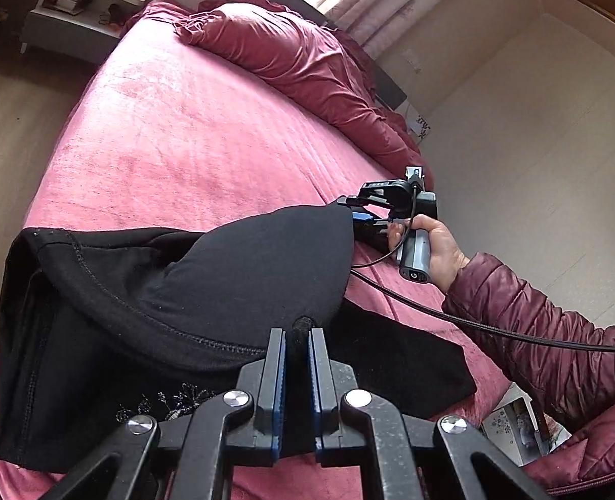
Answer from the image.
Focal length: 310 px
The spot at (226, 154): more than 28 cm from the lens or not? Yes
what is distance of the spot at (415, 278) to the camera 37.9 cm
Need to know the nearer one: the spot at (510, 100) or the spot at (547, 237). The spot at (547, 237)
